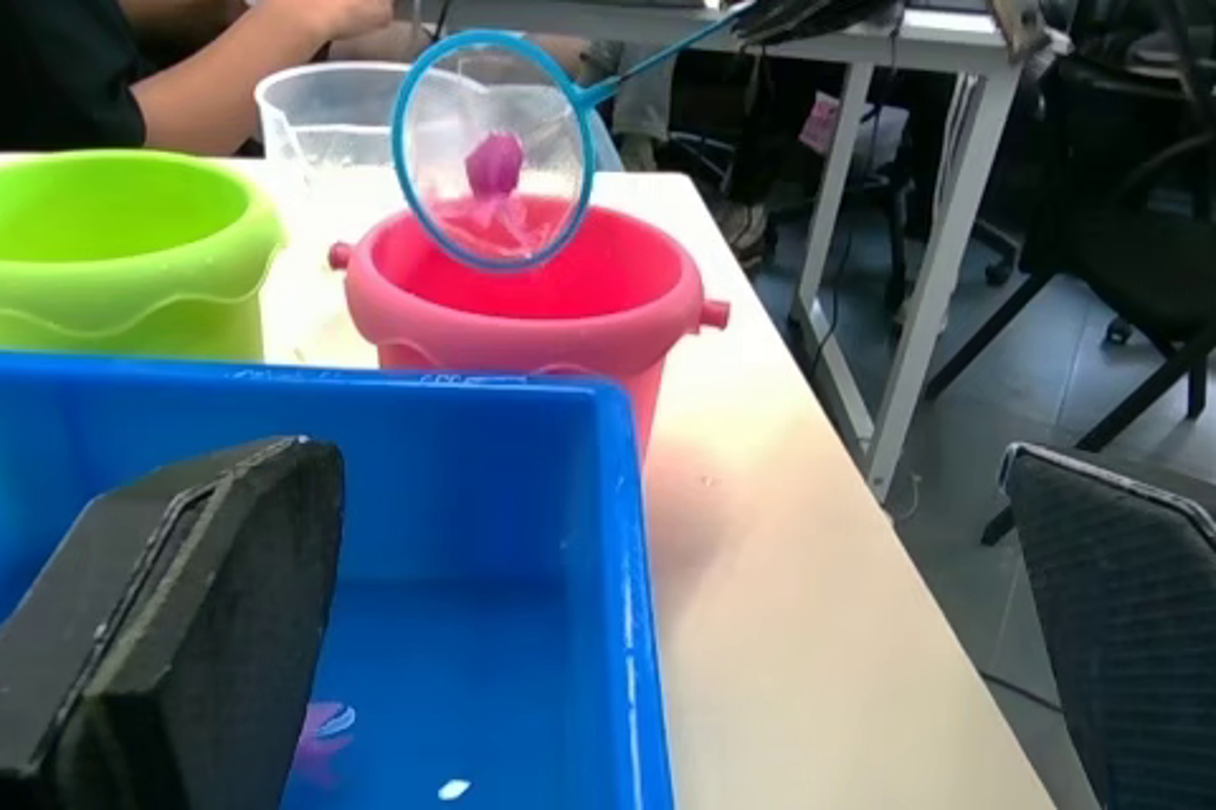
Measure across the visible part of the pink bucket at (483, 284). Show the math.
Actual span ~ 10.2 cm
Opposite edges: (359, 246), (673, 344)
Apparent span = sqrt((673 - 359)**2 + (344 - 246)**2) = 329 px
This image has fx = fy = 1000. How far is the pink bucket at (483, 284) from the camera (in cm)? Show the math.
Distance from the camera = focal length * actual span / apparent span = 1000 * 10.2 / 329 = 31.0 cm
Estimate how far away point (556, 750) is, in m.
0.251
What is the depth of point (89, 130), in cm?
78.9
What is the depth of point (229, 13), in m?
1.074
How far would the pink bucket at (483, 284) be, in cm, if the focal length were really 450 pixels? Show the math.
Distance from the camera = focal length * actual span / apparent span = 450 * 10.2 / 329 = 14.0 cm
